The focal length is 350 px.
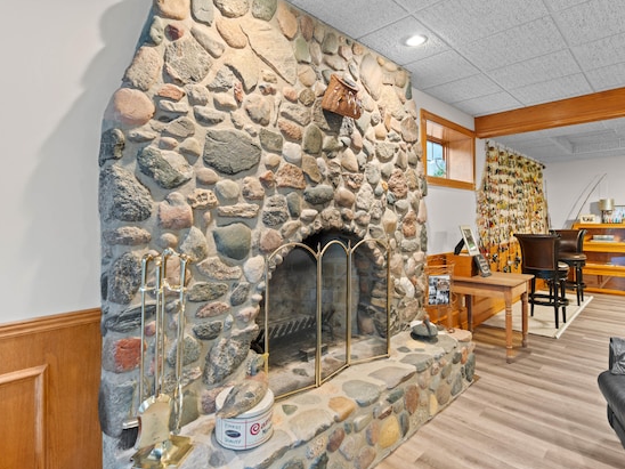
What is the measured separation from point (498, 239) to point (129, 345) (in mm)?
4709

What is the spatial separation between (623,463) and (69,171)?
9.67 ft

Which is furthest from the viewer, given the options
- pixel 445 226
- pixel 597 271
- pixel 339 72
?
pixel 597 271

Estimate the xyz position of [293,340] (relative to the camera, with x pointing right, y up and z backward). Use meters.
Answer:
(-0.12, -0.68, -2.27)

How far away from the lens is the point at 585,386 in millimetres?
2674

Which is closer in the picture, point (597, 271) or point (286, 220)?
point (286, 220)

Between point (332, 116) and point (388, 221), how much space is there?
0.87 meters

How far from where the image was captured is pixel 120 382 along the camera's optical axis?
1.36 meters

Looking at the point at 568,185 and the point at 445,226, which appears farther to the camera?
the point at 568,185

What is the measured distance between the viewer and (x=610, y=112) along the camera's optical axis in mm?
3275

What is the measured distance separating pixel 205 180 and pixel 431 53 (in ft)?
6.39

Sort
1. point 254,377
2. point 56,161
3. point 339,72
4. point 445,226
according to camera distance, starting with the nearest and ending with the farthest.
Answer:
point 56,161, point 254,377, point 339,72, point 445,226

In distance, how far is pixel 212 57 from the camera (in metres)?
1.60

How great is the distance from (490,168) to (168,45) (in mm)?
4281

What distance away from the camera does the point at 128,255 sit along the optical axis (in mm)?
1361

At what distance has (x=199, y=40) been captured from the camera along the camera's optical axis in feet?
5.07

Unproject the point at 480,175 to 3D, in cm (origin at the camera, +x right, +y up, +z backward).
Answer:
(206, 72, -430)

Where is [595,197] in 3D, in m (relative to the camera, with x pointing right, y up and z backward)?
(5.15, 0.66, -6.38)

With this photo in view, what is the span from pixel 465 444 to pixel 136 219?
208 cm

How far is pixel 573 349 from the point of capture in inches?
135

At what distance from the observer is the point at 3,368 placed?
1.22m

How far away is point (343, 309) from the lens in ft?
8.06

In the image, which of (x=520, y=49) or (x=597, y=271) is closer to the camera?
(x=520, y=49)
